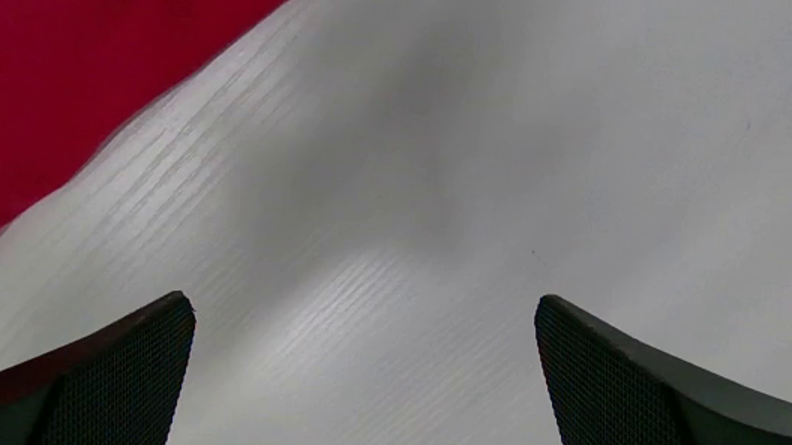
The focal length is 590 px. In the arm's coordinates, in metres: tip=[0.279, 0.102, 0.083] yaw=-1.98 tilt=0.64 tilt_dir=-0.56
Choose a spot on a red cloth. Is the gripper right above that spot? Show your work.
Red cloth: at (57, 0)
Where the gripper would land: (343, 240)
Offset right in the image ≈ -0.089 m
Offset up in the image ≈ 0.080 m
Image right, in the arm's axes = (cos(yaw), sin(yaw)) = (cos(-1.98), sin(-1.98)) = (-0.398, -0.917)
Image up, in the arm's axes = (-sin(yaw), cos(yaw)) = (0.917, -0.398)
Move = offset right * image right + offset up * image up = -0.089 * (-0.398, -0.917) + 0.080 * (0.917, -0.398) = (0.109, 0.050) m
Target = tip + move = (0.279, 0.102) + (0.109, 0.050) = (0.388, 0.152) m
Distance to move = sqrt(0.109^2 + 0.050^2) = 0.120 m
Lined up (within 0.02 m)? 0.120 >= 0.02, so no
